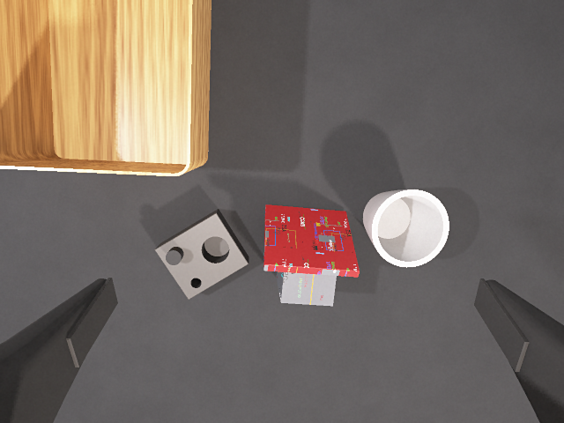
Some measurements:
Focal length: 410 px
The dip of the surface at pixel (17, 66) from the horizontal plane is 90°.
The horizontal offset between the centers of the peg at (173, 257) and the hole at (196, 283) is 3.3 cm.
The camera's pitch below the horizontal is 80°.
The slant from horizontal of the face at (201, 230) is 0°.
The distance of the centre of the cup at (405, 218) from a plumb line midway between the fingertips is 12.9 cm.
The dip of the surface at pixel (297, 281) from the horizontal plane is 0°.
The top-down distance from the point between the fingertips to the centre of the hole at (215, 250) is 7.3 cm.
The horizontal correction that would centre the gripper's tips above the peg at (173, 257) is 10.1 cm.
